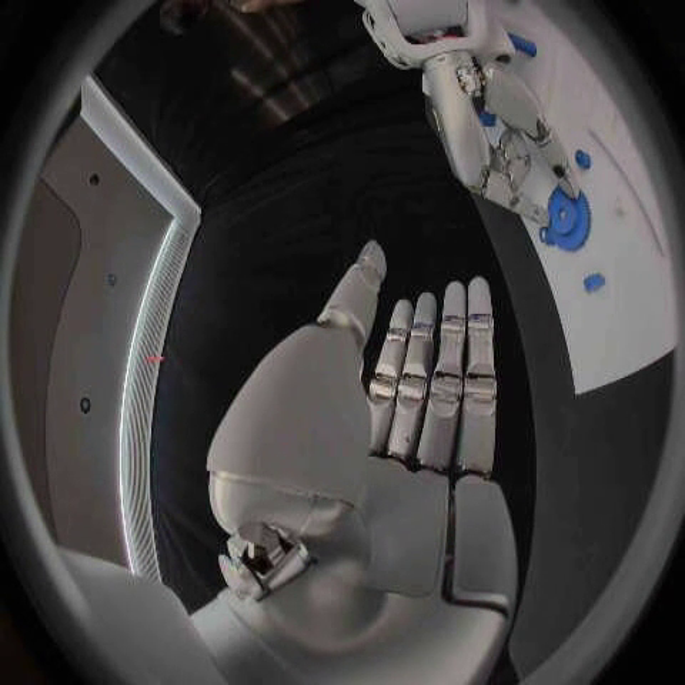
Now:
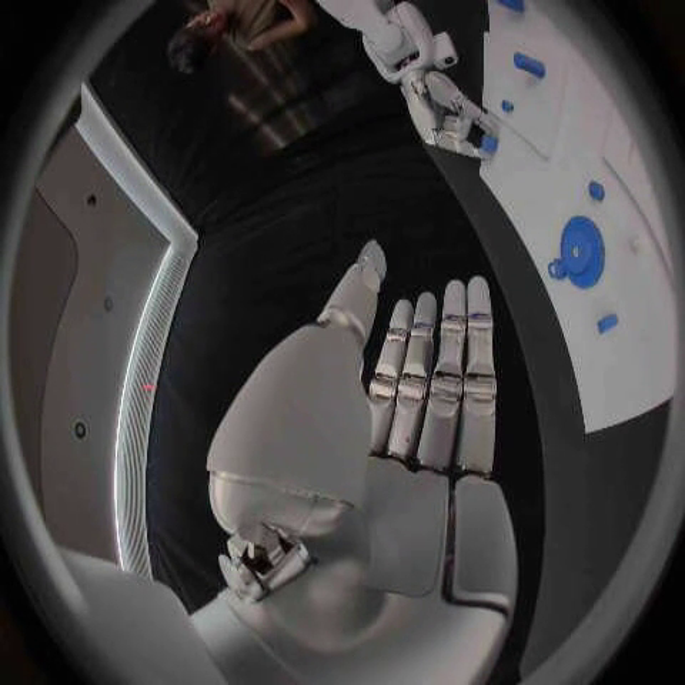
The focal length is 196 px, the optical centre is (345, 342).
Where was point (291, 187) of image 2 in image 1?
[295, 160]
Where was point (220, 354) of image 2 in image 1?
[223, 324]
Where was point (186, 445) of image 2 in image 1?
[189, 415]
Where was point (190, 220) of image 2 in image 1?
[193, 194]
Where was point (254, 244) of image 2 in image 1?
[257, 216]
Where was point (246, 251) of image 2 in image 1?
[249, 223]
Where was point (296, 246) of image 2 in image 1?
[299, 217]
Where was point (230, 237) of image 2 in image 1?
[233, 210]
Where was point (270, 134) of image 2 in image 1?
[274, 108]
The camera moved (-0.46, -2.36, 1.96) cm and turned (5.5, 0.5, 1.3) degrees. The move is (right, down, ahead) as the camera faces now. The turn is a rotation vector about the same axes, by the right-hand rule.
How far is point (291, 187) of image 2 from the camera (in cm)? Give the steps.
Match in image 1: (295, 160)
Lens distortion: too large to triangulate
Depth ≈ 110.1 cm
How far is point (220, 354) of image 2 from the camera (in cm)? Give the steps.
Match in image 1: (223, 324)
Lens distortion: too large to triangulate
Depth ≈ 84.3 cm
